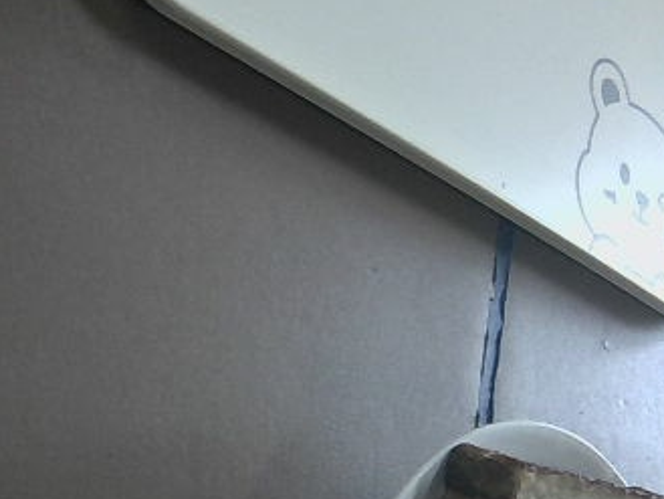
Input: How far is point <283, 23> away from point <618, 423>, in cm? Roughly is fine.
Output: 24
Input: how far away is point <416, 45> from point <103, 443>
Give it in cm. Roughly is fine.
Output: 19
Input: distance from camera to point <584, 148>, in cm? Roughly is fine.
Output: 43
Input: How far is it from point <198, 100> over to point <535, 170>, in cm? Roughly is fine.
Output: 17
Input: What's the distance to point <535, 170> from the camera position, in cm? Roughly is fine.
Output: 40
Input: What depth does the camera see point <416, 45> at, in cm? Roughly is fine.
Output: 35
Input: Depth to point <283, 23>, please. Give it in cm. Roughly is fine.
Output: 30
